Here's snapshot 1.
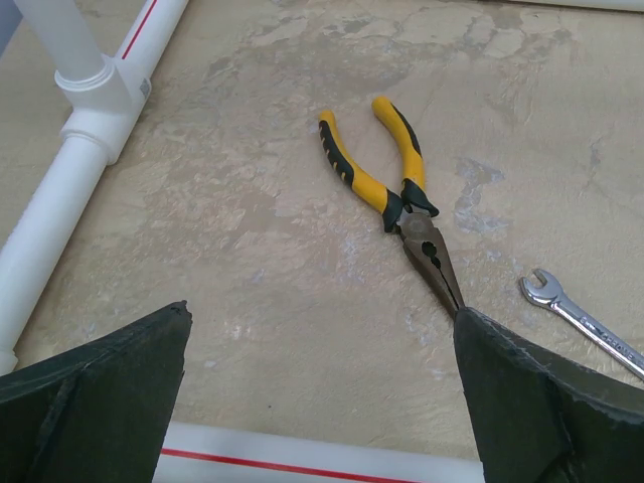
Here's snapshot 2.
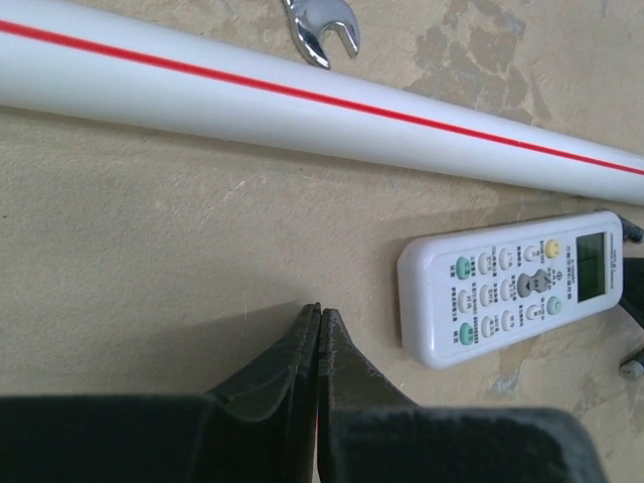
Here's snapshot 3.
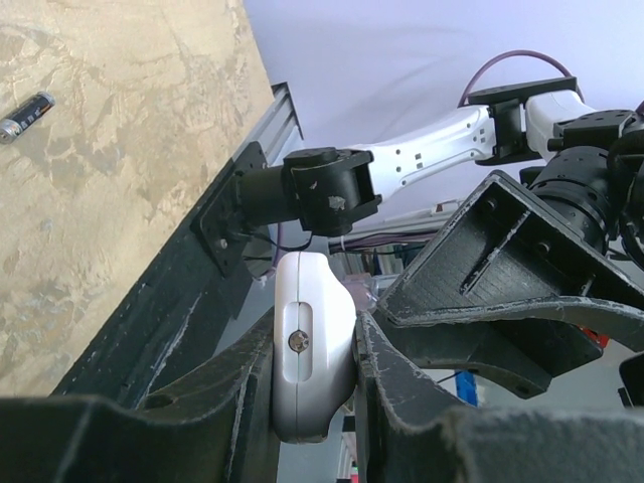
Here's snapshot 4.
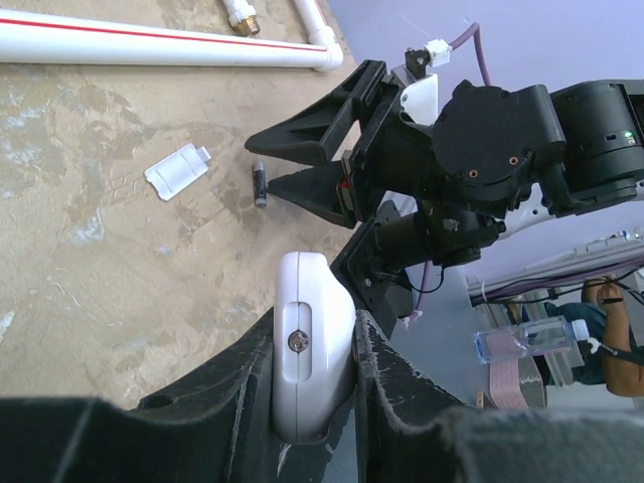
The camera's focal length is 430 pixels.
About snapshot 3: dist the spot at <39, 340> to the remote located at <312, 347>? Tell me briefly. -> About 0.202 m, straight-line.
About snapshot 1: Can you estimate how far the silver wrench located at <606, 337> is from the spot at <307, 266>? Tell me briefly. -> 0.162 m
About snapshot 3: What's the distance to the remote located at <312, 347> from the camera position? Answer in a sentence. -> That's 0.111 m.
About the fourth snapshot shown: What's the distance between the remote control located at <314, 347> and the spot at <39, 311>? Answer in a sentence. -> My estimate is 0.173 m.
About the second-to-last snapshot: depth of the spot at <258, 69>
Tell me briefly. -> Approximately 0.614 m.
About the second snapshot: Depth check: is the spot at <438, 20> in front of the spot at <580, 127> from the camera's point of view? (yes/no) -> Yes.
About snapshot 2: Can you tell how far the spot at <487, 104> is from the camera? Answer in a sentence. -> That's 0.188 m.
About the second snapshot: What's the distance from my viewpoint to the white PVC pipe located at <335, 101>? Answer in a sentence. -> I'd say 0.122 m.
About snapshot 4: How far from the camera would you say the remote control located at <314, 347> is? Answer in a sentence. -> That's 0.113 m.
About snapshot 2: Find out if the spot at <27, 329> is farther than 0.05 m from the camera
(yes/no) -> Yes.
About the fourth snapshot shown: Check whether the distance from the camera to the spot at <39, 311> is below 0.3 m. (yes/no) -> Yes.
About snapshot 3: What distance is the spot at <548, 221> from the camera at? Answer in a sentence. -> That's 0.183 m.
